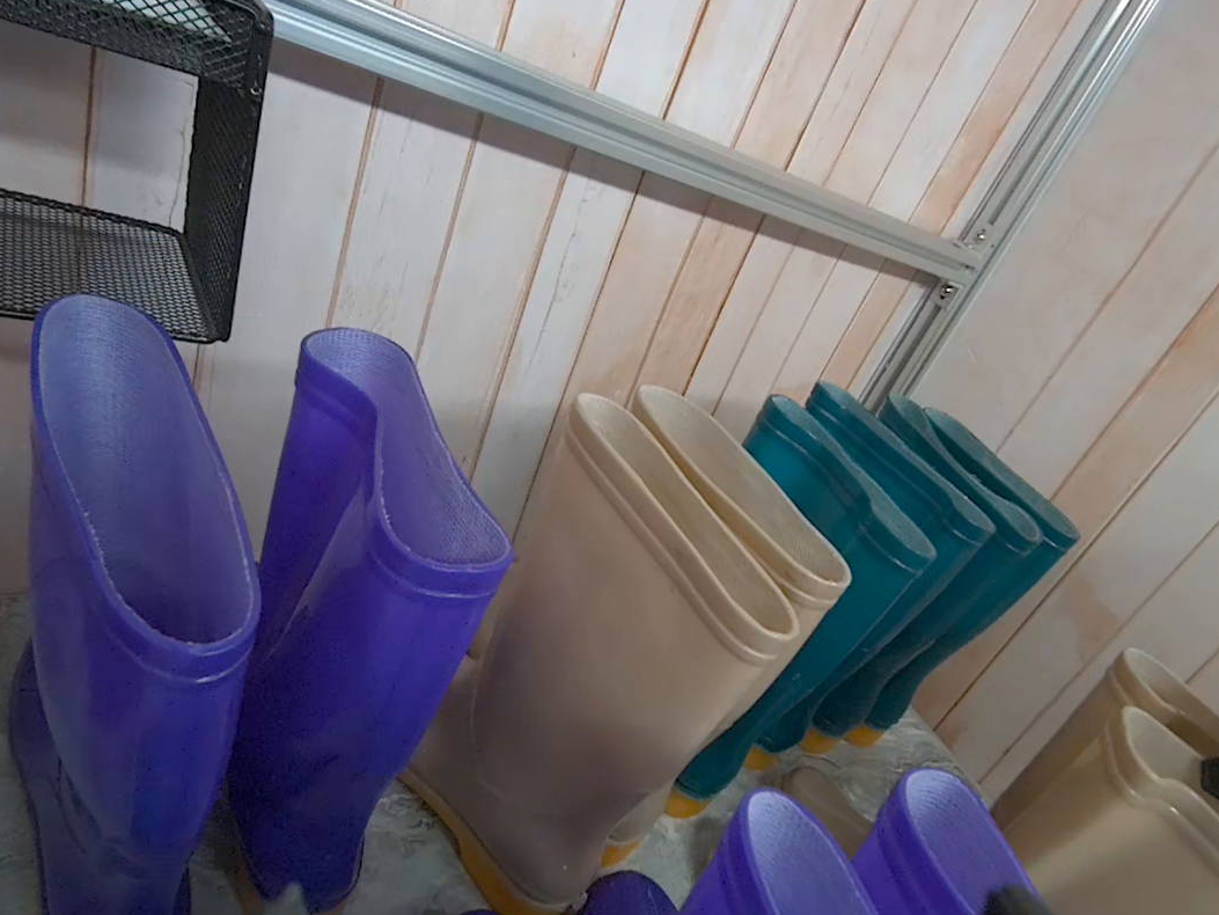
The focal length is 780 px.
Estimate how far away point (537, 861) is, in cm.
43.6
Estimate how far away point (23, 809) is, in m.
0.404
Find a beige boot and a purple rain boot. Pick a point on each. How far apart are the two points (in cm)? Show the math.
Beige boot: at (634, 637), depth ≈ 36.1 cm
Purple rain boot: at (388, 550), depth ≈ 27.0 cm
Difference in the image plane ≈ 9.6 cm
Depth difference = 36.1 - 27.0 = 9.1 cm
Total distance = sqrt(difference in the image plane^2 + depth difference^2) = sqrt(9.6^2 + 9.1^2) = 13.2 cm
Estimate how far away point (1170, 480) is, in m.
0.715
